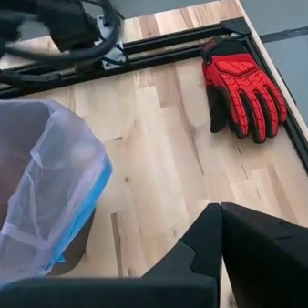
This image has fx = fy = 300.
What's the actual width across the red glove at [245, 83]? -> 0.14 meters.
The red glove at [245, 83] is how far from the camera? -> 0.57 meters.
